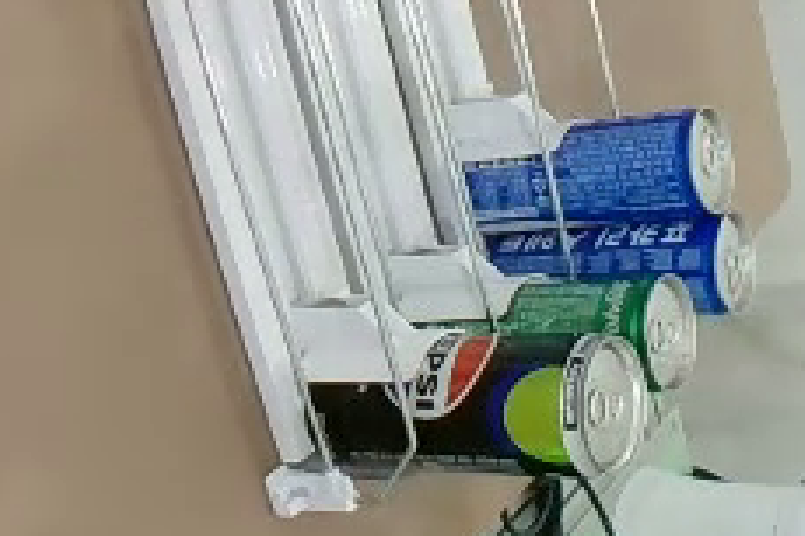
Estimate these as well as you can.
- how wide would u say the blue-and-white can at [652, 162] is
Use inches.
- Something like 1.8 inches.
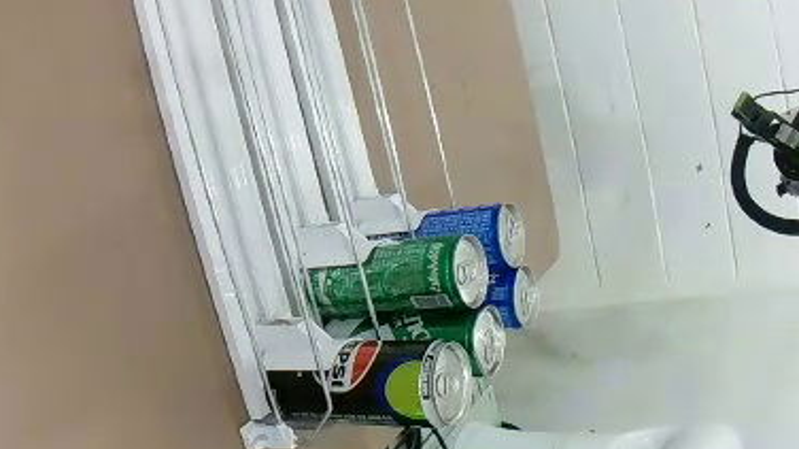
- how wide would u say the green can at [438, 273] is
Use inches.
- Something like 1.8 inches.
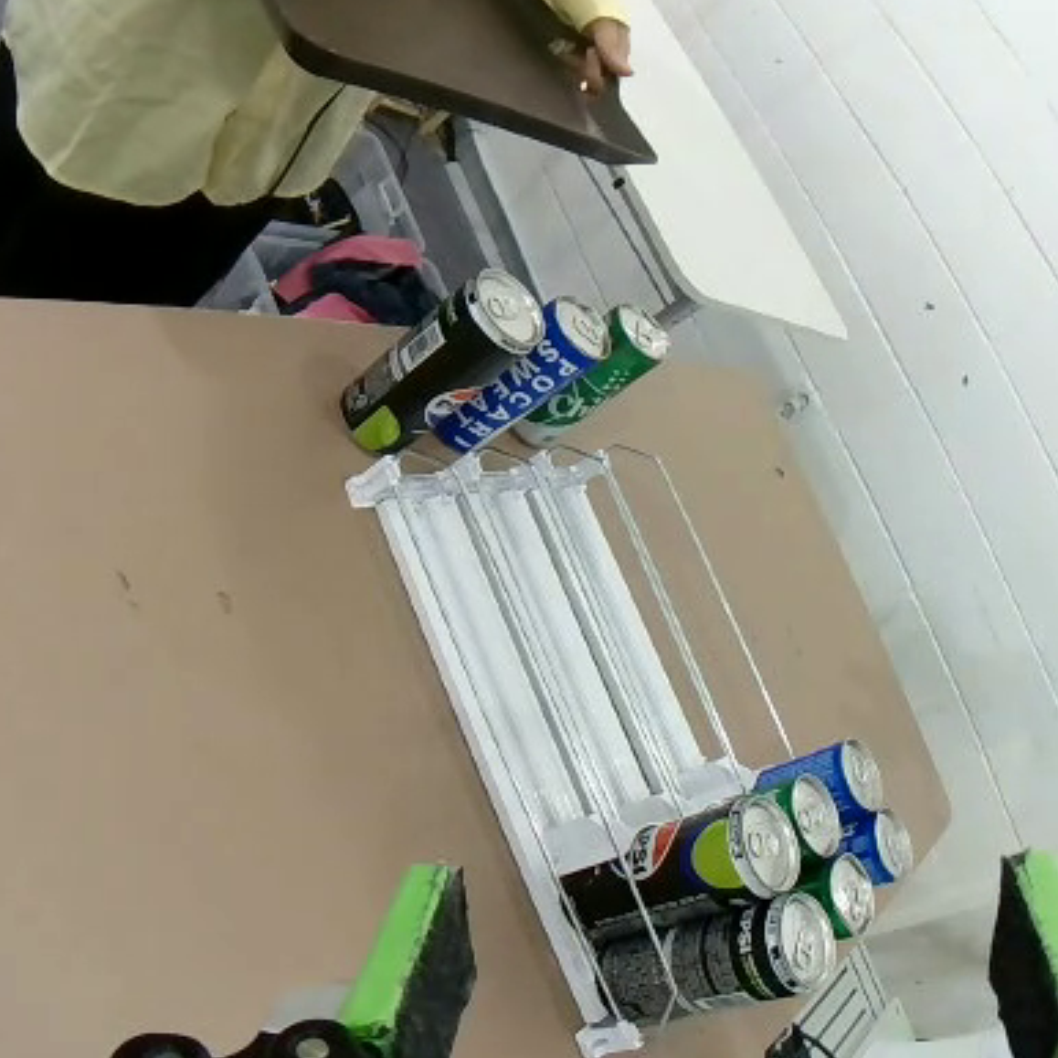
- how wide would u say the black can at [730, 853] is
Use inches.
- Something like 2.1 inches.
